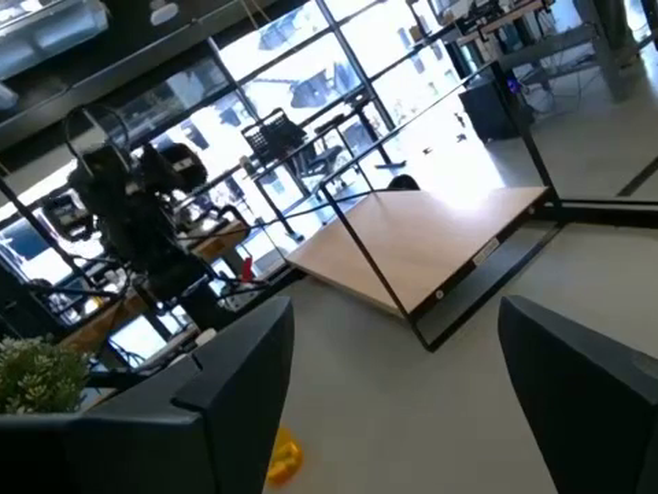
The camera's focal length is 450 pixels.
From where the picture was taken, the spot at (376, 80) is about 289.8 centimeters away.
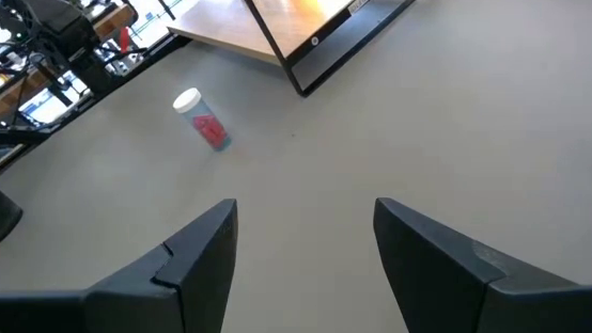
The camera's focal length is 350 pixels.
From where the picture was taken, the spot at (453, 48) is about 26.5 centimeters away.
